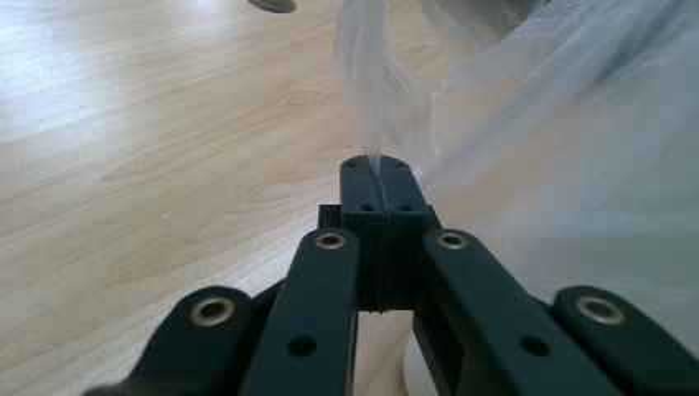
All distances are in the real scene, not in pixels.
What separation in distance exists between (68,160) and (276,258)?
0.116 m

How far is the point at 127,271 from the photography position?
152mm

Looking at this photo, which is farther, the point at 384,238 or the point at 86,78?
the point at 86,78

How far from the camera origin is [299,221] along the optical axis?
0.631ft

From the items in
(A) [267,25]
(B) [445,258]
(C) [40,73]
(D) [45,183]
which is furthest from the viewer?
(A) [267,25]

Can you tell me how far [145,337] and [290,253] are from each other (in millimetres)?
70

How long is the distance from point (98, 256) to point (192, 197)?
0.160ft

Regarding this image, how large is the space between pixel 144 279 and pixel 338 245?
0.379 ft

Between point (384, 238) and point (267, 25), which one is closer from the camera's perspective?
point (384, 238)

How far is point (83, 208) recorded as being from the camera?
0.165 m

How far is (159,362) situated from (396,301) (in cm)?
5.7

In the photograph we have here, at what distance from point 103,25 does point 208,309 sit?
11.34 inches

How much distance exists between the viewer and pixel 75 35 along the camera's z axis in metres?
0.242

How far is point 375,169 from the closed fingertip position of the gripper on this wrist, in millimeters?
9

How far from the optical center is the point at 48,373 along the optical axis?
12.4cm

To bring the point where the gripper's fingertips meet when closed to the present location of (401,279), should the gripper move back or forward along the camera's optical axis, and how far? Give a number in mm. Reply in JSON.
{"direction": "back", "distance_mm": 18}

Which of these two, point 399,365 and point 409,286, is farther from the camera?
point 399,365

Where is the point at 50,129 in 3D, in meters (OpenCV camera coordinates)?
(-0.159, -0.036, 0.188)

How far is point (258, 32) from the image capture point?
0.307 m

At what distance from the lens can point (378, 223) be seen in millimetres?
86

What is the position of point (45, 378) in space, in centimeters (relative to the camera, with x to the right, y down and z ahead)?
(-10.5, 6.2, 12.3)

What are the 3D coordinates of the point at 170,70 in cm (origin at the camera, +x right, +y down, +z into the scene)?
(-12.3, -8.8, 24.5)

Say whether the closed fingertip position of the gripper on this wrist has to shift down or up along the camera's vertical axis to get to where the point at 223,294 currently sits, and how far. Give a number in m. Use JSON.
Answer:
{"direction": "down", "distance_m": 0.022}

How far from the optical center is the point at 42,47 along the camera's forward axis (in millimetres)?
227

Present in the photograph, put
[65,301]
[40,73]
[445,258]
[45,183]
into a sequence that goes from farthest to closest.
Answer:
[40,73] → [45,183] → [65,301] → [445,258]

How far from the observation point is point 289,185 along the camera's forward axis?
0.677ft

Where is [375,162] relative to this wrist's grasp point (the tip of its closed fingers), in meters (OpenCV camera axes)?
(0.004, -0.007, 0.009)
